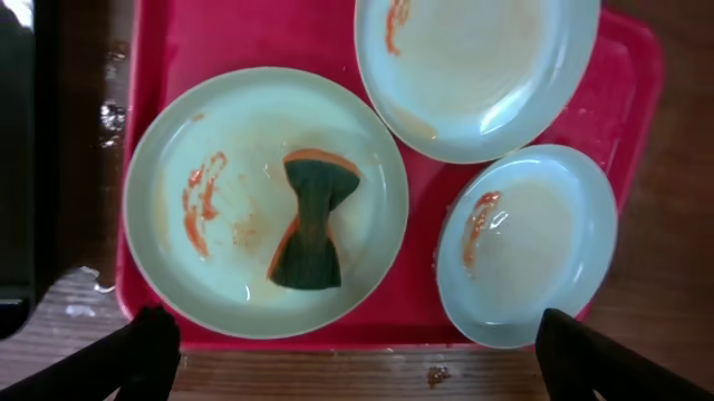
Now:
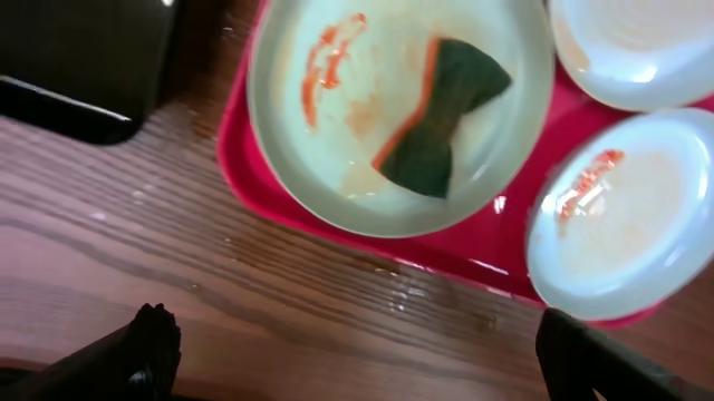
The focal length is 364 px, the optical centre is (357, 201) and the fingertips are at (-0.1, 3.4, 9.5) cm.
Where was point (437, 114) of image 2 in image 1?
[305, 221]
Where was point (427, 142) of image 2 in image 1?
[303, 248]
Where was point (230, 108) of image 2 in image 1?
[120, 265]
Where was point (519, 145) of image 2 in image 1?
[396, 219]
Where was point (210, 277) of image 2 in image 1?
out of view
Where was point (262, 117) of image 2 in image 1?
[152, 264]
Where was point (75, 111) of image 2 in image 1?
out of view
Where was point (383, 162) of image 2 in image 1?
[273, 272]
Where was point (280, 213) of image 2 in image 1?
[198, 340]
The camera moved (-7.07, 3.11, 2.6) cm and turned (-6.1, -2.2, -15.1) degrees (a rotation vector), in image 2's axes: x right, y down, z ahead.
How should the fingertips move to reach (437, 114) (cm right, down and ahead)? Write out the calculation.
In image 1: (305, 221)
Lens distortion: small
Corrected for the turn = (305, 221) rotated by (6.1, 2.2, 15.1) degrees = (321, 170)
Disparity in x = 321 − 437 = -116 px
Pixels from centre = 321 − 357 = -36 px
Depth = (focal length × move right − pixels from centre × move ahead) ÷ disparity = (364 × (-7.07) − (-36) × 2.6) ÷ (-116) = (-2573.48 − (-93.6)) ÷ (-116) = -2479.88 ÷ (-116) = 21.4 cm
Right of the camera = (x − centre x) × depth ÷ focal length = (437 − 357) × 21.4 ÷ 364 = 4.7 cm
Down from the camera = (y − centre y) × depth ÷ focal length = (114 − 201) × 21.4 ÷ 364 = -5.1 cm
From the fingertips = (right, down, depth) − fingertips = (4.7, -5.1, 21.4) − (-0.1, 3.4, 9.5) = (4.8, -8.5, 11.9) cm
Between the fingers? no
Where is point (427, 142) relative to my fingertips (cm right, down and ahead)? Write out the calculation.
In image 1: (303, 248)
Lens distortion: small
Corrected for the turn = (303, 248) rotated by (6.1, 2.2, 15.1) degrees = (312, 196)
Disparity in x = 312 − 427 = -115 px
Pixels from centre = 312 − 357 = -45 px
Depth = (focal length × move right − pixels from centre × move ahead) ÷ disparity = (364 × (-7.07) − (-45) × 2.6) ÷ (-115) = (-2573.48 − (-117)) ÷ (-115) = -2456.48 ÷ (-115) = 21.4 cm
Right of the camera = (x − centre x) × depth ÷ focal length = (427 − 357) × 21.4 ÷ 364 = 4.1 cm
Down from the camera = (y − centre y) × depth ÷ focal length = (142 − 201) × 21.4 ÷ 364 = -3.5 cm
From the fingertips = (right, down, depth) − fingertips = (4.1, -3.5, 21.4) − (-0.1, 3.4, 9.5) = (4.2, -6.9, 11.9) cm
Between the fingers? no
